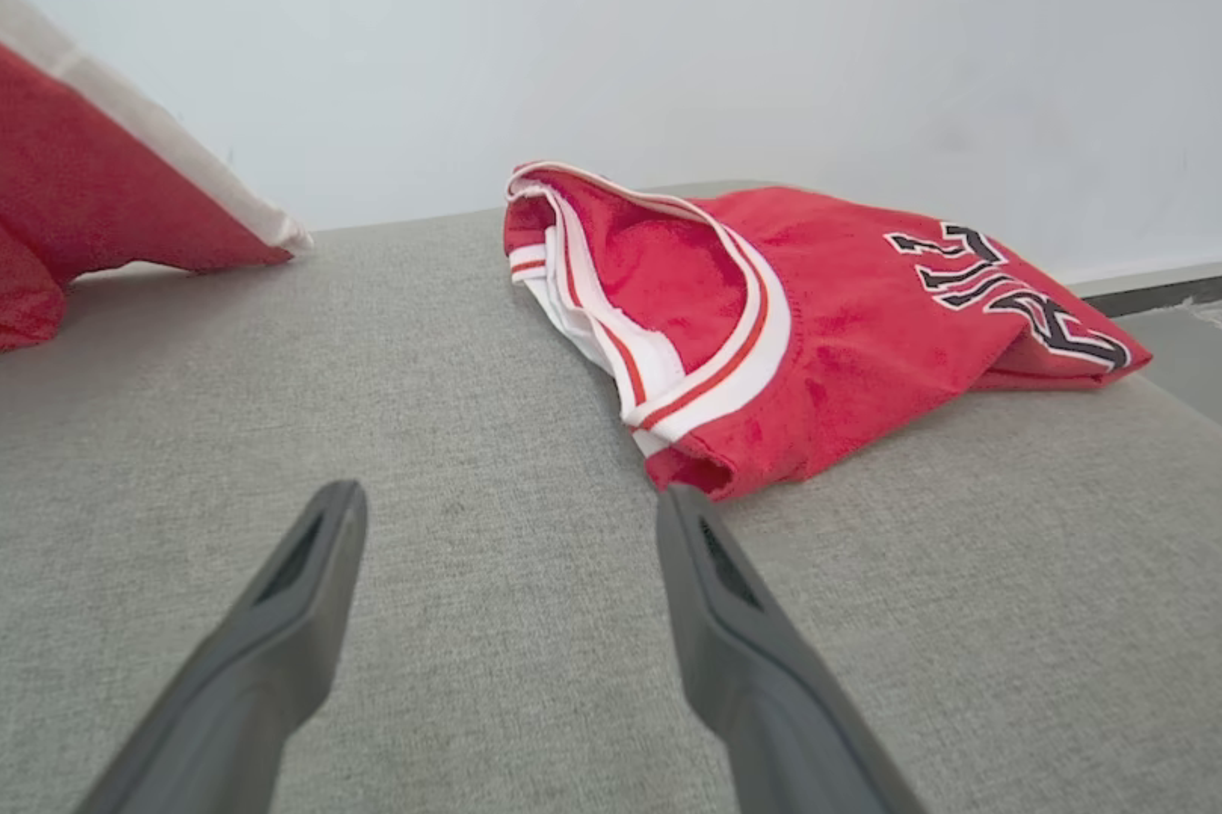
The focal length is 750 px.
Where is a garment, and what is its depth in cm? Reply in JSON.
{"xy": [787, 314], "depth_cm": 25.1}
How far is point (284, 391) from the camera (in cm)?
27.4
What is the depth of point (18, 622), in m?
0.196
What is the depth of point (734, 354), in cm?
23.3
